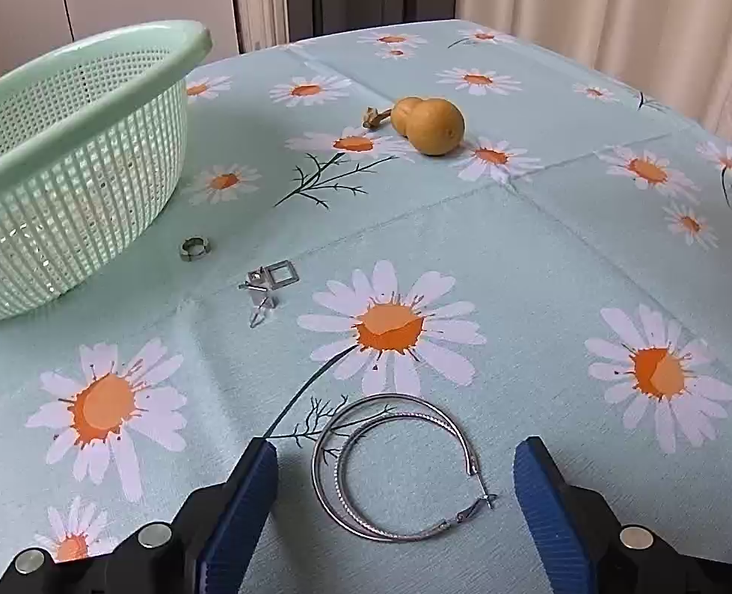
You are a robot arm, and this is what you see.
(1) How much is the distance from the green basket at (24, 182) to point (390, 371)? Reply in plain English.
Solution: Close to 5.3in.
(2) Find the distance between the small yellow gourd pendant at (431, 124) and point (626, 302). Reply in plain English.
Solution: ~5.0in
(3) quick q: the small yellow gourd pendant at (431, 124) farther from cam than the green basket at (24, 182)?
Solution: Yes.
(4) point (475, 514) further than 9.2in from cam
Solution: No.
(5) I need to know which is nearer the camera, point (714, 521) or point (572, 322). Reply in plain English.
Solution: Point (714, 521) is nearer.
